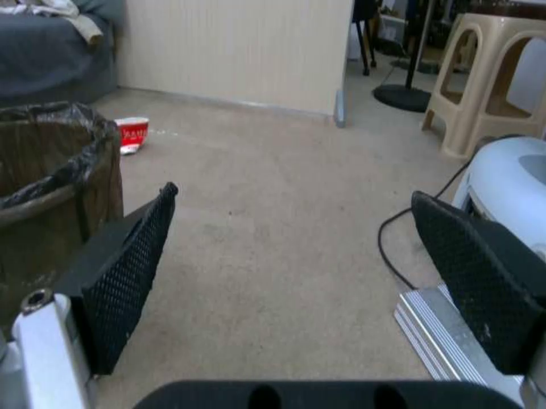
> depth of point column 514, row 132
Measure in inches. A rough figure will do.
about 43 inches
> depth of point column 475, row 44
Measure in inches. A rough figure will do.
about 51 inches
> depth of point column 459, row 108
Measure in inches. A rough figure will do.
about 45 inches
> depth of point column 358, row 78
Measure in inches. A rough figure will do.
about 86 inches
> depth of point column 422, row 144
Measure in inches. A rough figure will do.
about 50 inches
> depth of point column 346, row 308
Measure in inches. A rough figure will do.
about 21 inches
